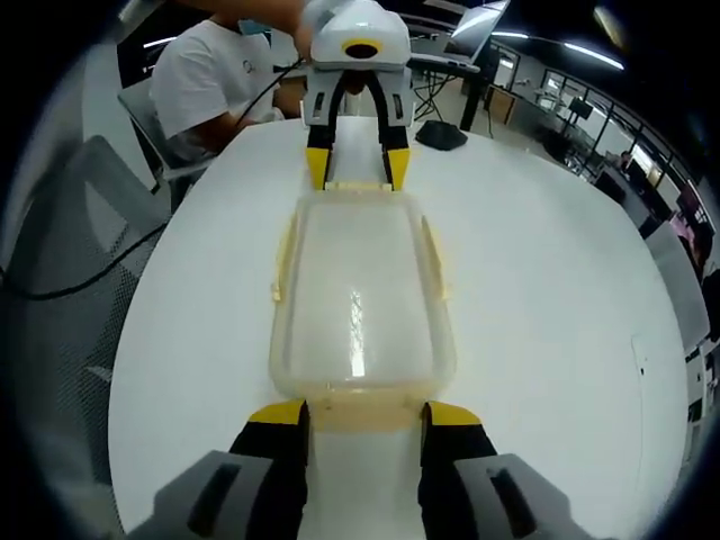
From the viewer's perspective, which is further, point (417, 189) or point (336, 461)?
point (417, 189)

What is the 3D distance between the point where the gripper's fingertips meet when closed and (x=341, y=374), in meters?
0.023

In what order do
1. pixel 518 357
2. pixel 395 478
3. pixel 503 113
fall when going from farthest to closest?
pixel 503 113
pixel 518 357
pixel 395 478

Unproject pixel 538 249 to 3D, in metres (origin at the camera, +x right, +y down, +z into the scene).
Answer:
(0.197, -0.042, 0.207)

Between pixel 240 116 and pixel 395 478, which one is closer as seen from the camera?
pixel 395 478

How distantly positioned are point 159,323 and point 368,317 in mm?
168

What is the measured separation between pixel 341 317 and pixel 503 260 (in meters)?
0.159

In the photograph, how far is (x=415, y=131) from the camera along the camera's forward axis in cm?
33.8

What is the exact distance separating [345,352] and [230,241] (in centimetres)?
14.1

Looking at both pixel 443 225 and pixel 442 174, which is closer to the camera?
pixel 443 225

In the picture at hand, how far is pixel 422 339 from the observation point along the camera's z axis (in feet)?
0.482

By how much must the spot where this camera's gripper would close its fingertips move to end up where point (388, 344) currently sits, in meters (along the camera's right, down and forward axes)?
(0.006, -0.020, 0.014)

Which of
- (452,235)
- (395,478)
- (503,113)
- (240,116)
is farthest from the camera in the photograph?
(503,113)

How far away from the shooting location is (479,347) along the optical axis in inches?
5.81

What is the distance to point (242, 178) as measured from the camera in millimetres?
238

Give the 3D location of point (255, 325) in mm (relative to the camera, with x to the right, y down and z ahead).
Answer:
(-70, 26, 148)

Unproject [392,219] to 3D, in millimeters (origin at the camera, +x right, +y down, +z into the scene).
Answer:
(28, -60, 204)

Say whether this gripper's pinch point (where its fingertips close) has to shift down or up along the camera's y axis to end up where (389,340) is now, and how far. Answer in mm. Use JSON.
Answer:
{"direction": "up", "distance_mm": 22}

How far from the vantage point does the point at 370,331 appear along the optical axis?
0.144 m

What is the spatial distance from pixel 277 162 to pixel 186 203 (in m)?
0.126

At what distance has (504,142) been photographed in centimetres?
231.2

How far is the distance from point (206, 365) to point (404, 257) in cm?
16.6

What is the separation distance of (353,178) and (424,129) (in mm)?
168

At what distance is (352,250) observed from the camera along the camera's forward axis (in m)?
0.184

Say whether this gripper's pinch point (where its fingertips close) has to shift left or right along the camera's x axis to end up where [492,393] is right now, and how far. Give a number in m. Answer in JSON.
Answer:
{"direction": "right", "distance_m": 0.078}

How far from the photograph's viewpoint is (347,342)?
0.459 feet

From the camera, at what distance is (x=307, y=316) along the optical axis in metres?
0.150
